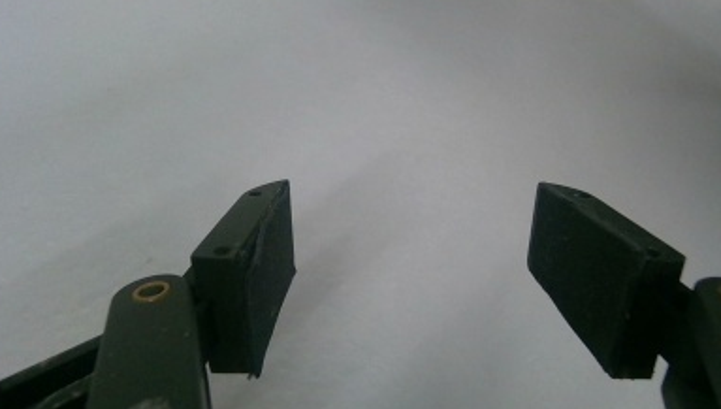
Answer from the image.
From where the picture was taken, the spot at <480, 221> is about 17.2 centimeters away.
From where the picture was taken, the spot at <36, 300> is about 11.8 centimeters away.
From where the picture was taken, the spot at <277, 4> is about 18.9 centimeters away.
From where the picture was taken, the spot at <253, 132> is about 15.8 centimeters away.
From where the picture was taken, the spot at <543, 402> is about 14.8 centimeters away.
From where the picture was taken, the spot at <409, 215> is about 16.3 centimeters away.
